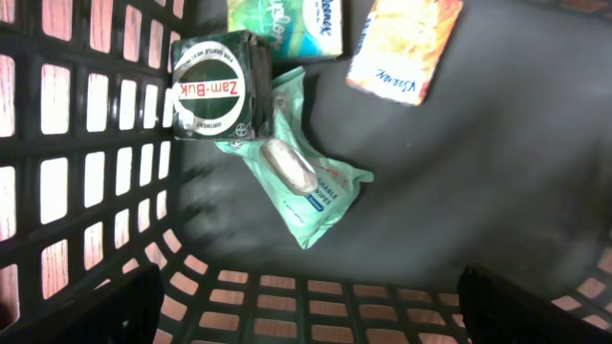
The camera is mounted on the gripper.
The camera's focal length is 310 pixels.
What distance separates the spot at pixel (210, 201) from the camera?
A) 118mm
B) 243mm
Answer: B)
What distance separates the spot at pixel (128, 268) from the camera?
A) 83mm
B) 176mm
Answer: B)
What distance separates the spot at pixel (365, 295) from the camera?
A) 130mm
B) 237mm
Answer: B)
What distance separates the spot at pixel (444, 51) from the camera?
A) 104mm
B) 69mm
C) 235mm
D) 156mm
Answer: C)
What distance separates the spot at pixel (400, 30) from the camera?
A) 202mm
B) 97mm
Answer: A)
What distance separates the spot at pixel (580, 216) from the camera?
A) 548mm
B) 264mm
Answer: B)
